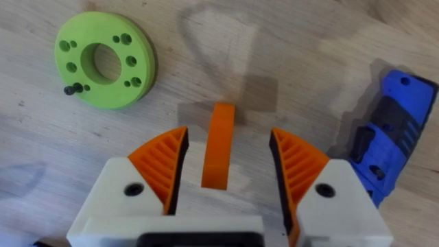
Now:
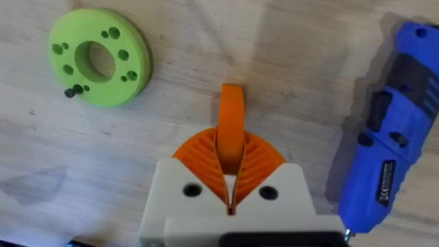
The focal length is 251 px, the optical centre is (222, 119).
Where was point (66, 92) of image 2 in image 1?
[65, 89]
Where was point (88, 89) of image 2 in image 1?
[88, 89]
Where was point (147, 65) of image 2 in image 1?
[152, 74]
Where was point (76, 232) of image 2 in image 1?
[44, 233]
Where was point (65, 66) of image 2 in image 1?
[69, 64]
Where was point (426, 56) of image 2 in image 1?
[407, 102]
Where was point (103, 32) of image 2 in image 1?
[114, 37]
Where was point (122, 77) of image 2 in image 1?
[126, 82]
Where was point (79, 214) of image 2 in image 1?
[51, 214]
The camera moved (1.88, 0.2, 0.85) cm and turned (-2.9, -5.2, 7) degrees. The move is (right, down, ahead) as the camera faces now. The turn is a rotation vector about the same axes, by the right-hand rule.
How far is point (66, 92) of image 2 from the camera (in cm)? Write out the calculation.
Match in image 1: (65, 89)
Lens distortion: small
Corrected for the turn = (65, 89) rotated by (2.9, 5.2, -7) degrees = (91, 95)
Shift in x = 91 - 66 = 25 px
Pixels from centre = 91 - 222 = -131 px
Depth = (focal length · move right - pixels from centre · move ahead) / shift = (251 · 1.88 - (-131) · 0.85) / 25 = (471.88 - (-111.35)) / 25 = 583.23 / 25 = 23.3 cm
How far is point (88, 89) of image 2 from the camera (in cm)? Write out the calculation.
Match in image 1: (88, 89)
Lens distortion: small
Corrected for the turn = (88, 89) rotated by (2.9, 5.2, -7) degrees = (112, 92)
Shift in x = 112 - 88 = 24 px
Pixels from centre = 112 - 222 = -110 px
Depth = (focal length · move right - pixels from centre · move ahead) / shift = (251 · 1.88 - (-110) · 0.85) / 24 = (471.88 - (-93.5)) / 24 = 565.38 / 24 = 23.6 cm
